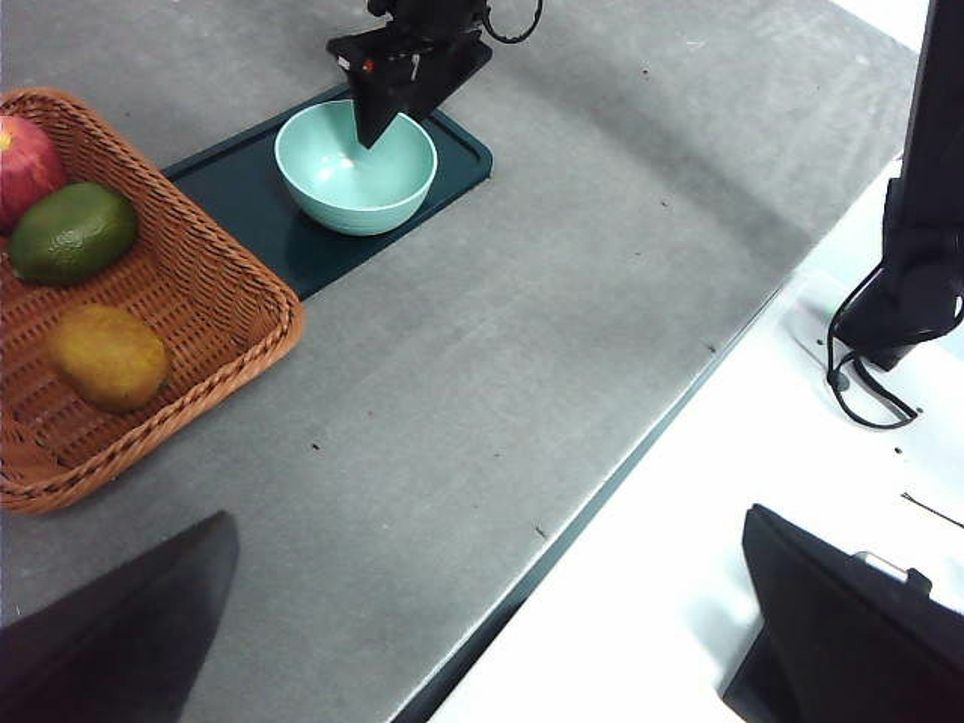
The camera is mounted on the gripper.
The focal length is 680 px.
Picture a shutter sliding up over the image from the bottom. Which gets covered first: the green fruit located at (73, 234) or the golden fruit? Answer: The golden fruit.
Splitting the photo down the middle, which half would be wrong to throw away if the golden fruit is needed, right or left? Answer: Left.
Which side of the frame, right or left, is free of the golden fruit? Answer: Right.
